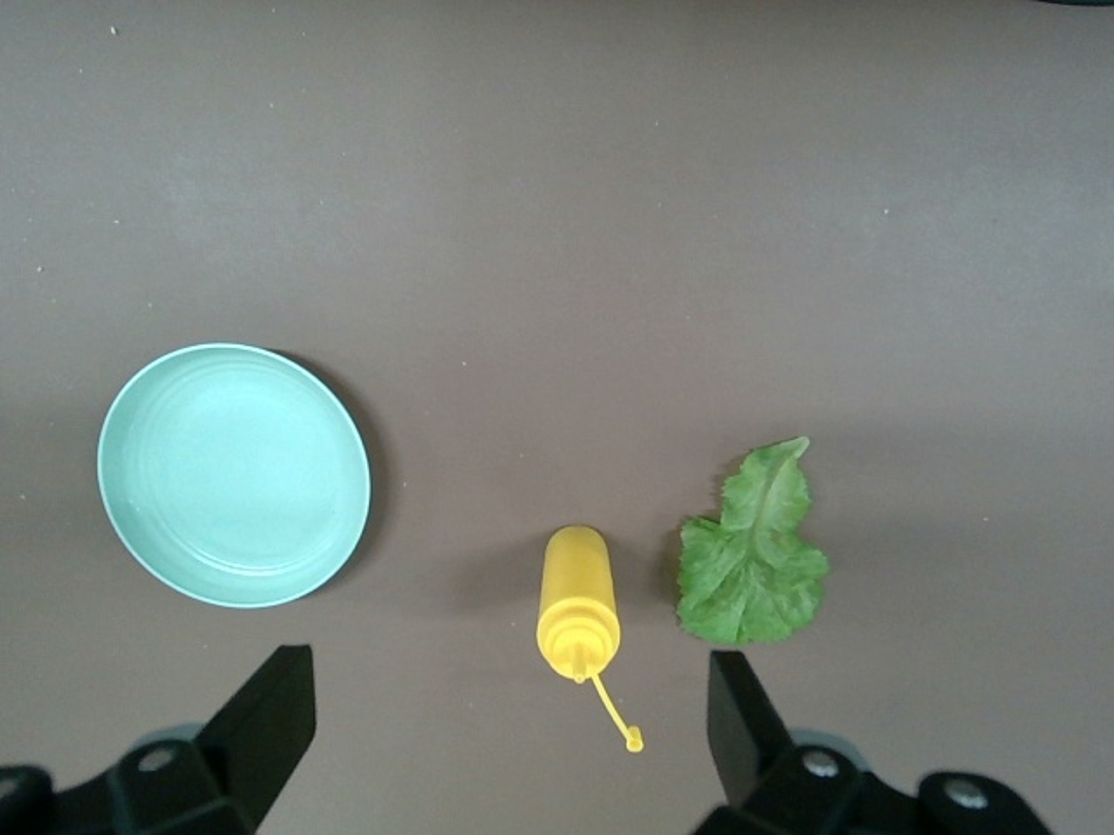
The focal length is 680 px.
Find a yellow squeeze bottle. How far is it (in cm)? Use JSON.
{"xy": [578, 601], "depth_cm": 38.3}
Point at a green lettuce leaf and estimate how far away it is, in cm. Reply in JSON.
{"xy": [751, 557], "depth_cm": 50.3}
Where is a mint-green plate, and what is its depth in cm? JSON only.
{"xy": [234, 472], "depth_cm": 50.5}
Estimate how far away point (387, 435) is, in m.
0.50
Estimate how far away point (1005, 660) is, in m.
0.53
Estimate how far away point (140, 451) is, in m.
0.50
